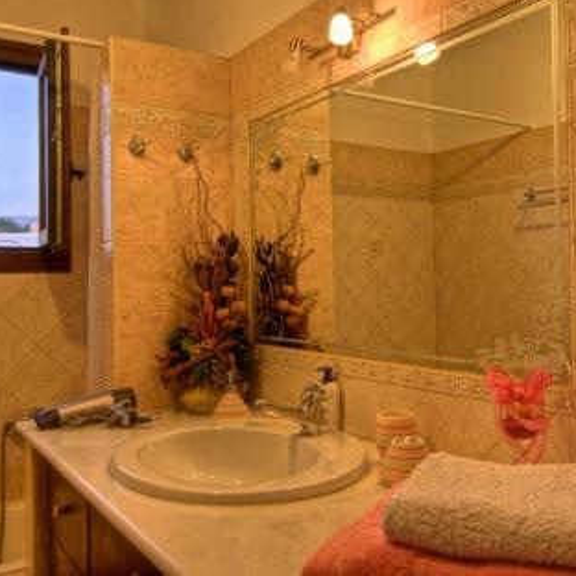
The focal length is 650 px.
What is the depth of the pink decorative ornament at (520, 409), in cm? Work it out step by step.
Opposite edges: (533, 369), (533, 462)
Physical span ≈ 15.2 cm
Span in the image = 462 - 369 = 93 px
Depth = focal length · physical span / span in the image = 650 · 15.2 / 93 = 106.2 cm
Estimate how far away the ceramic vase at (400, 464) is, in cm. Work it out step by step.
Opposite edges: (422, 436), (380, 481)
Physical span ≈ 11.3 cm
Span in the image = √((422 - 380)² + (481 - 436)²) = 62 px
Depth = focal length · physical span / span in the image = 650 · 11.3 / 62 = 118.5 cm
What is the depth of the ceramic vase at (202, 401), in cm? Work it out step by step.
Opposite edges: (176, 398), (218, 402)
Physical span ≈ 12.0 cm
Span in the image = √((218 - 176)² + (402 - 398)²) = 42 px
Depth = focal length · physical span / span in the image = 650 · 12.0 / 42 = 185.7 cm
